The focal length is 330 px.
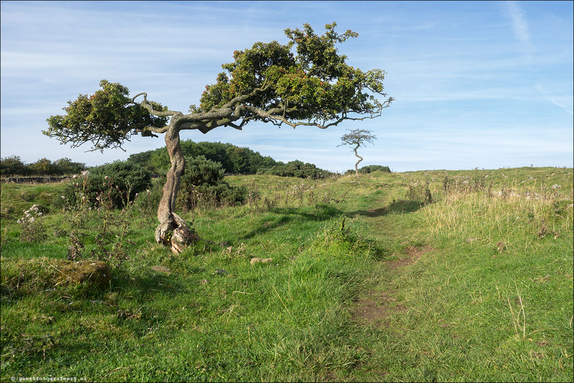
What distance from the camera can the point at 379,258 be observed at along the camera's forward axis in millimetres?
7973

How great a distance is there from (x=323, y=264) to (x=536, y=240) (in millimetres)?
4273

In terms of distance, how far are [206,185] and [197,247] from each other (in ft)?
25.5

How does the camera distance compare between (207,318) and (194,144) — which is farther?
(194,144)

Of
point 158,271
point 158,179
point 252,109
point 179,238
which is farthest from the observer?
point 158,179

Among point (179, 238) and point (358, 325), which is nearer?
point (358, 325)

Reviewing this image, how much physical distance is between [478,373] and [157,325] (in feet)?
12.9

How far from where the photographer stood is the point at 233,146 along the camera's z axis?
2697 inches

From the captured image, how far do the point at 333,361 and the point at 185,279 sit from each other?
3687mm

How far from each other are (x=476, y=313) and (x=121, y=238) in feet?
20.1

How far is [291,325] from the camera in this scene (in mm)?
4582

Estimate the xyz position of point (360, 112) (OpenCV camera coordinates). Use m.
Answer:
(3.01, -3.23, 13.41)

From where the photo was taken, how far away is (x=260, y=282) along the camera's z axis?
6.13 metres

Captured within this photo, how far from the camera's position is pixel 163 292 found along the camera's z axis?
18.2 ft

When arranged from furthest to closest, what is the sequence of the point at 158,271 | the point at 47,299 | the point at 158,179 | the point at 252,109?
the point at 158,179 > the point at 252,109 > the point at 158,271 > the point at 47,299

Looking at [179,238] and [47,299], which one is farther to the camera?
[179,238]

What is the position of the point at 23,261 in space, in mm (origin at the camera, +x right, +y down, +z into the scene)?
(-4015, 1064, 4996)

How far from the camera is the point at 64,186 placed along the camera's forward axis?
1778 cm

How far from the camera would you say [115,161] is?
59.5 ft

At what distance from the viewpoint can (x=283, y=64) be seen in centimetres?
1389

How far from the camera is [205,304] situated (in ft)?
17.6

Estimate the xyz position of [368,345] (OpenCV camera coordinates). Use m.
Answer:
(1.03, 1.94, 4.14)

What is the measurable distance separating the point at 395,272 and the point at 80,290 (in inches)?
226
